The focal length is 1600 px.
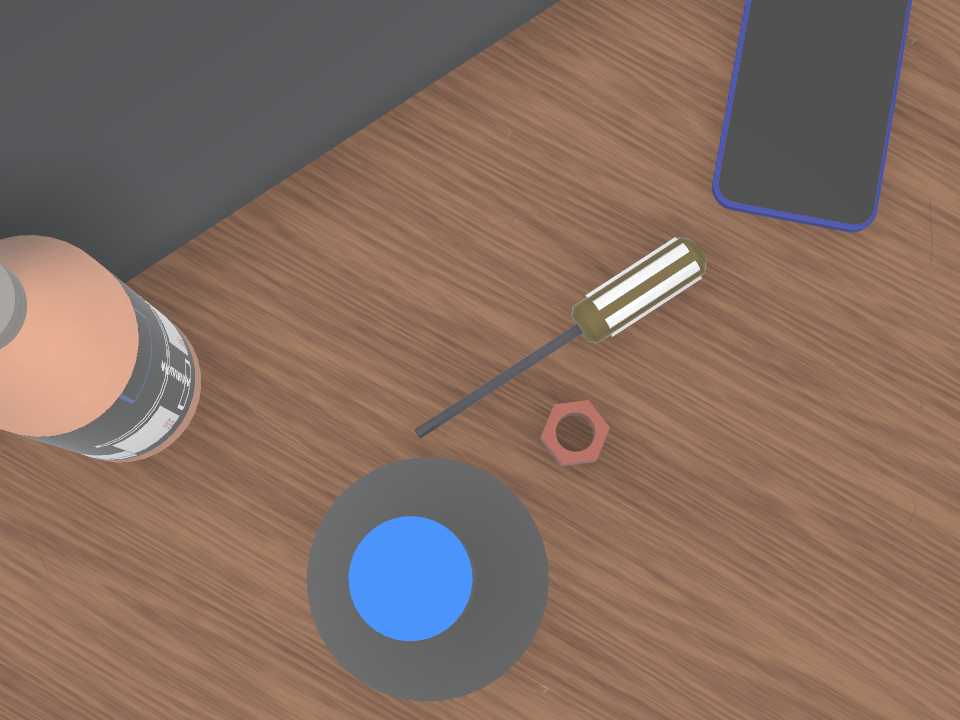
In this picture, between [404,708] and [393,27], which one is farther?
[404,708]

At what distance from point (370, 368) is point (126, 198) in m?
0.14

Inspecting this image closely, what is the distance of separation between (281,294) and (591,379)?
0.14 meters

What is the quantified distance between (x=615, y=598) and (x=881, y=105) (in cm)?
24.6

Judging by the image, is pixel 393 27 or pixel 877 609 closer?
pixel 393 27

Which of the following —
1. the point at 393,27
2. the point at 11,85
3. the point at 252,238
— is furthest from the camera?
the point at 252,238

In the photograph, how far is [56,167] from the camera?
0.54 metres

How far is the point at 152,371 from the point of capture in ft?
1.96

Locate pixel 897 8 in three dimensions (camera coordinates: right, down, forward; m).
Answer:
(0.185, -0.156, 0.710)

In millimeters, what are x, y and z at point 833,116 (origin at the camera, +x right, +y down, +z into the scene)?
(155, -107, 704)

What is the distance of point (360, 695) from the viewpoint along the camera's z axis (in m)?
0.68

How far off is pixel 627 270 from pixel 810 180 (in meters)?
0.09

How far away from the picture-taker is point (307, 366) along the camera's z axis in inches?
27.49

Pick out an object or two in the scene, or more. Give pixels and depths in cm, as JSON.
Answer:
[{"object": "bottle", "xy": [427, 579], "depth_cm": 38.7}, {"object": "nut", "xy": [582, 412], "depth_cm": 68.1}]

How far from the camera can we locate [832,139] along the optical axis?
70.3 cm

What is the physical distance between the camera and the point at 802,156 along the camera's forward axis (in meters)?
0.70

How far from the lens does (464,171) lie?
710 mm

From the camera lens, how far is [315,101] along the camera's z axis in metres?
0.64
